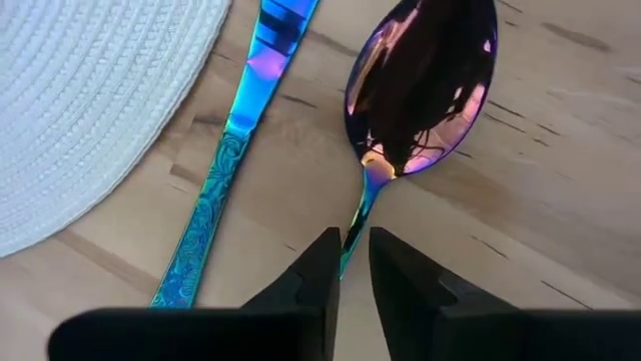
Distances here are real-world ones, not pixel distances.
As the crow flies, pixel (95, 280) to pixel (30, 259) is 0.030 metres.
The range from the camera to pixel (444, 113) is 0.104 metres.
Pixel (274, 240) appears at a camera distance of 0.125 metres.
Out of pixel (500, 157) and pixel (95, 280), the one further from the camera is pixel (95, 280).
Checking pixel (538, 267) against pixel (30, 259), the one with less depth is pixel (538, 267).
